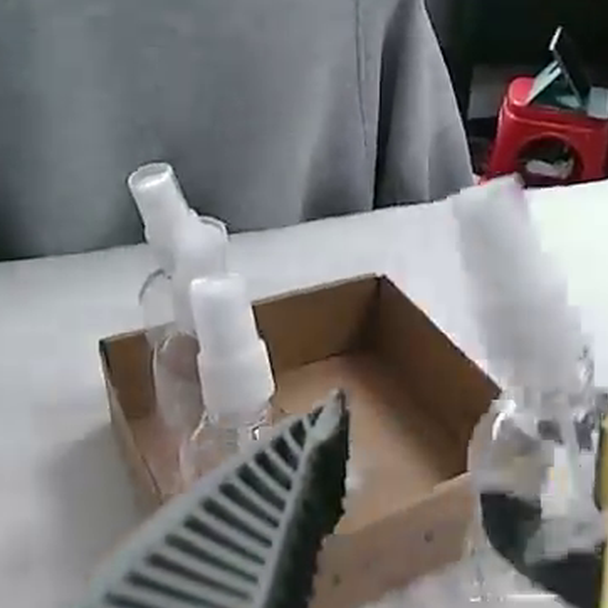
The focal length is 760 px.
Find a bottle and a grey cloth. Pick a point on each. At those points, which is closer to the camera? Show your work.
Bottle: at (232, 360), depth ~ 25.7 cm
Grey cloth: at (39, 71), depth ~ 49.3 cm
Comparison: 25.7 < 49.3
Closer: bottle
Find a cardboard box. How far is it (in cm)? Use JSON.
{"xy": [351, 336], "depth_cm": 45.6}
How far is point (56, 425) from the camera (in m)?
0.398
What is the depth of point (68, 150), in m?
0.525
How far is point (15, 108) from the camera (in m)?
0.499
